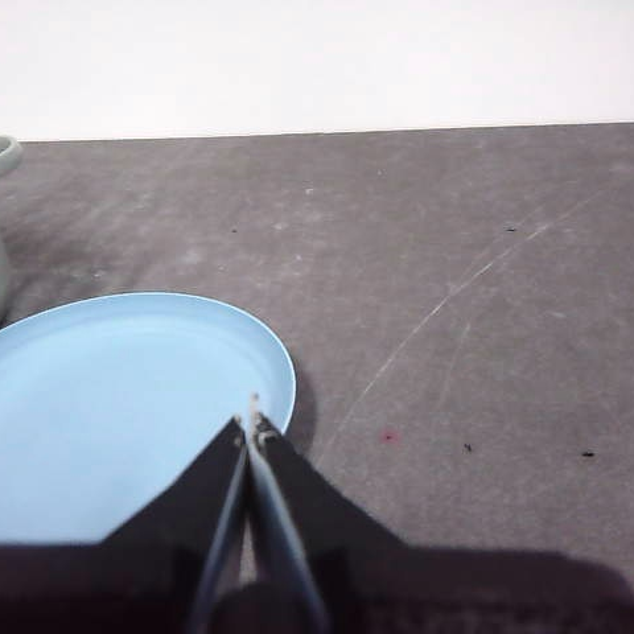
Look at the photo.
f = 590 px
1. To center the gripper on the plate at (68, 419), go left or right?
left
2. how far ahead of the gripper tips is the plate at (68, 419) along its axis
16.2cm
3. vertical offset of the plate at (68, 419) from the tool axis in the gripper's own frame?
9.5cm down
